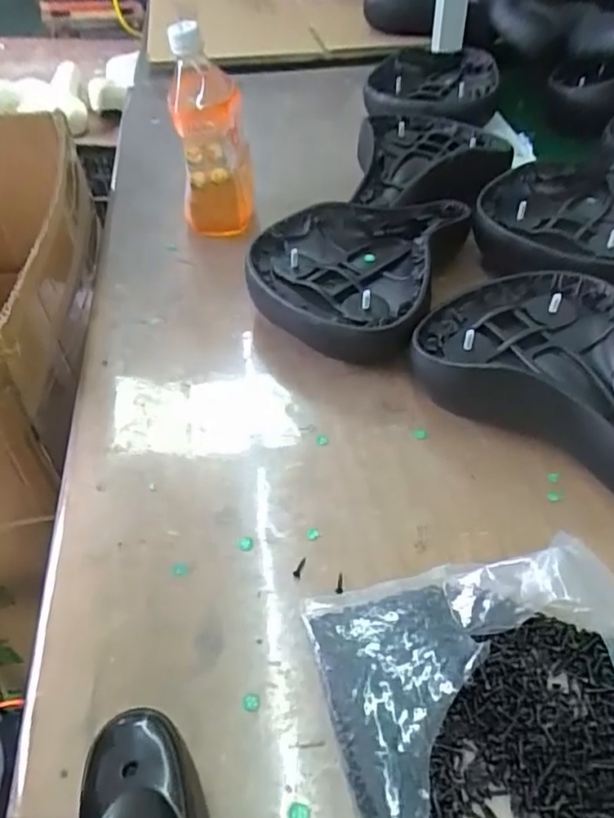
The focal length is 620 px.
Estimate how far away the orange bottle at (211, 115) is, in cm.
63.8
